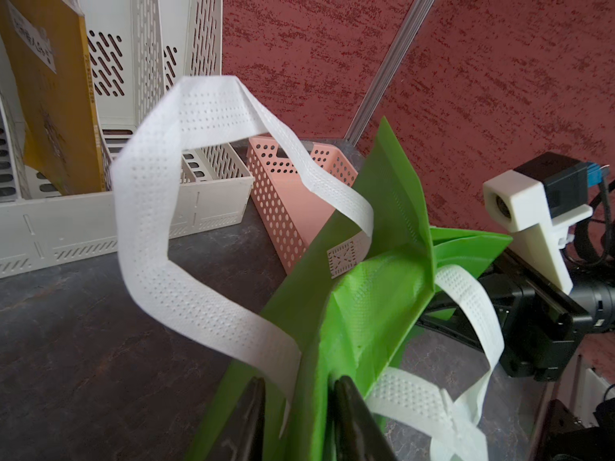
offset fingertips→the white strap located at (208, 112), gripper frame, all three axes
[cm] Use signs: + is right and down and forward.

(-3.4, -8.2, 4.6)

